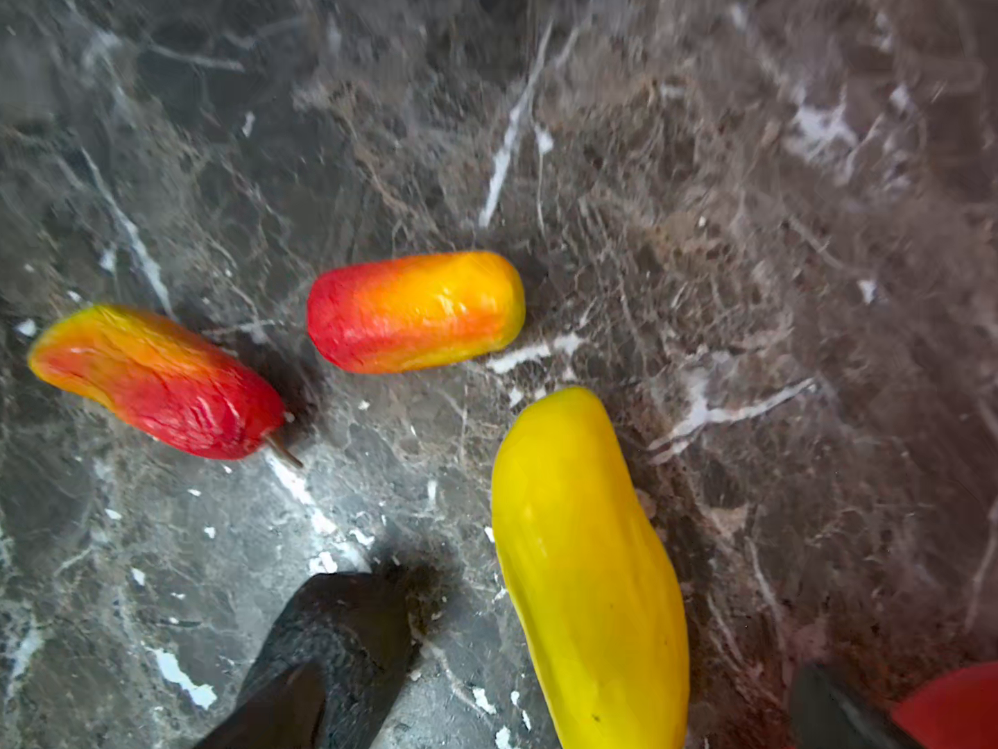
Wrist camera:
- sensor-to-longer yellow fruit distance (cm): 14
- L/R of the longer yellow fruit w.r.t. gripper: right
